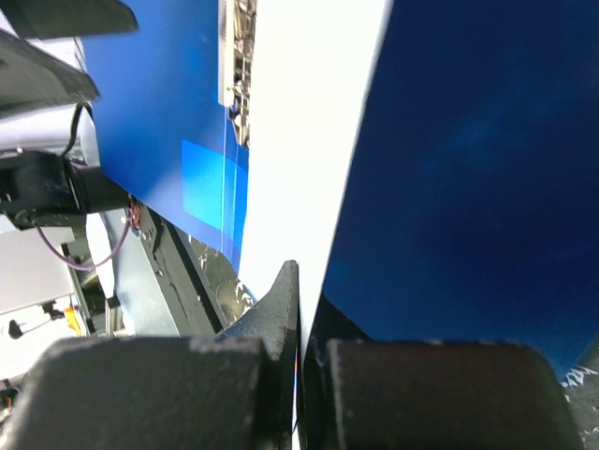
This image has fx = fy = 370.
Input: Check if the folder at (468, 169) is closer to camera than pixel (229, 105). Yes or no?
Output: Yes
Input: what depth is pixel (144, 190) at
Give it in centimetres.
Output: 41.6 centimetres
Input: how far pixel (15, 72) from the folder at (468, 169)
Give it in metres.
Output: 0.200 metres
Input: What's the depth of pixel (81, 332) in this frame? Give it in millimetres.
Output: 2049 millimetres
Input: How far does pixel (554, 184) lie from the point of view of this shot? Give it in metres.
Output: 0.122 metres
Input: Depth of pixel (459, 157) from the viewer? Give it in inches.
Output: 5.7 inches
